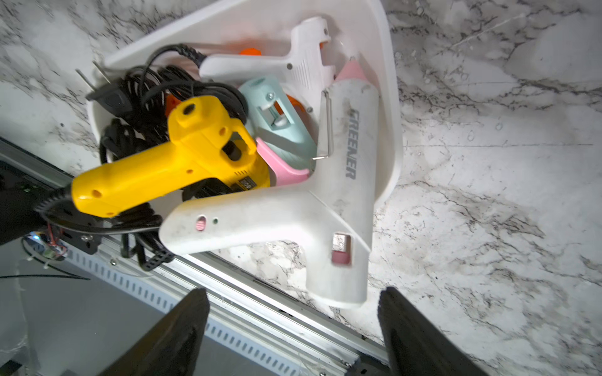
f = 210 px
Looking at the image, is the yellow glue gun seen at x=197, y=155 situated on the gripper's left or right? left
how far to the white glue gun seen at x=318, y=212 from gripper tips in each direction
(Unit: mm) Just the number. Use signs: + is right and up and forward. (14, 18, 41)
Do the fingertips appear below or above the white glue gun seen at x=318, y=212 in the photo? below
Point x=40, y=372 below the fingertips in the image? yes
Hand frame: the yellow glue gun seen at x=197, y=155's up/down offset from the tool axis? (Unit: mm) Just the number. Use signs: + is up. 44
